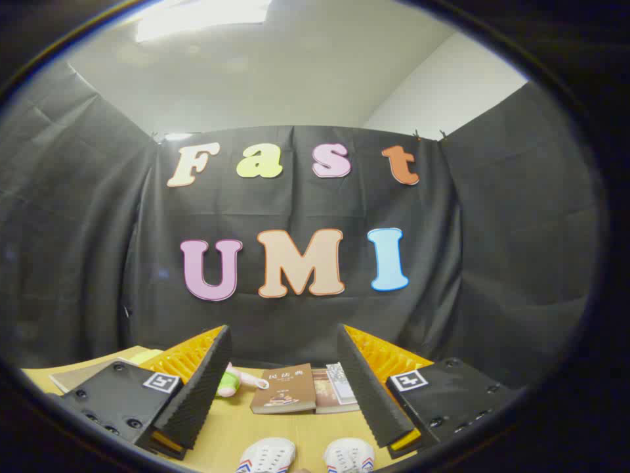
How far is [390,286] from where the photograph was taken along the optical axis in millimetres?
896

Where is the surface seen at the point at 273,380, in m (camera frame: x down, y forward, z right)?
(0.511, 0.515, -0.114)

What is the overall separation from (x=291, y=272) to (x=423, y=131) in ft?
5.121

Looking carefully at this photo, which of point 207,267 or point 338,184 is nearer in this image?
point 207,267

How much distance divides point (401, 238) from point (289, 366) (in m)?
0.852

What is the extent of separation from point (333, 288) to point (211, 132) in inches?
51.00

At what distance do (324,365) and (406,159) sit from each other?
1299 millimetres

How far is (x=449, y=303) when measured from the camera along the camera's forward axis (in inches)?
32.85

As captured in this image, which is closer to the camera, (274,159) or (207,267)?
(207,267)

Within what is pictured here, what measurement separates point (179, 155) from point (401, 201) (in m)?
1.335

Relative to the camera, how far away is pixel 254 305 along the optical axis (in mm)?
877

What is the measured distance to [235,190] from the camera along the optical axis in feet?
3.339

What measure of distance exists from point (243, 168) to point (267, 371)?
42.51 inches

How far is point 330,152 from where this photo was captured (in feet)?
3.582

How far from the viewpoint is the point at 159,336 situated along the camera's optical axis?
753 mm

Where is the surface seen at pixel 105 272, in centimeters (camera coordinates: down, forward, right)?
(18.4, 64.1, -97.9)

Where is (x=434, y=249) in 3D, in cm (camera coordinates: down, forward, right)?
(6.6, 91.1, 56.8)

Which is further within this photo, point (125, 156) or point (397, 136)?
point (397, 136)

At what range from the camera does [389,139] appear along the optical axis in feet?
3.788

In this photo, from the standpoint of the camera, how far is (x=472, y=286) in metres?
0.788

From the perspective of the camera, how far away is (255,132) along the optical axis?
113.8 cm
